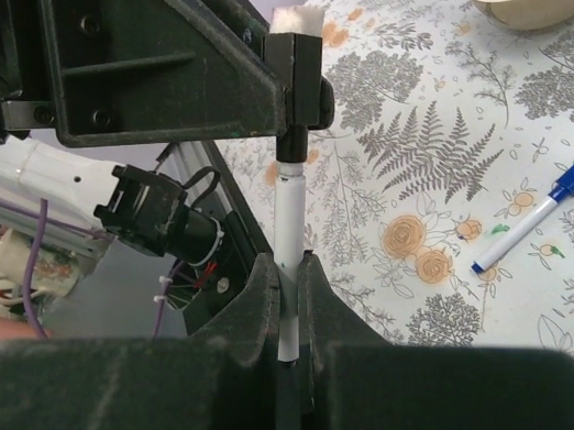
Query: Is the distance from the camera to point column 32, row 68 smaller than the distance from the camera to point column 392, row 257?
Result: yes
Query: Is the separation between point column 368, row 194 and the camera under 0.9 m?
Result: yes
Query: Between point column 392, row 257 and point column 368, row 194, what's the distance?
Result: about 0.075 m
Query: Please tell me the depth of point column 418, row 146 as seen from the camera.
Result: about 0.397 m
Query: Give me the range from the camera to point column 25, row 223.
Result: about 0.732 m
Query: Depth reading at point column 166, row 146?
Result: about 0.798 m
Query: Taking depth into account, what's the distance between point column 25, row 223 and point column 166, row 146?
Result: about 0.268 m
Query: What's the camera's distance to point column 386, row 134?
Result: about 0.432 m
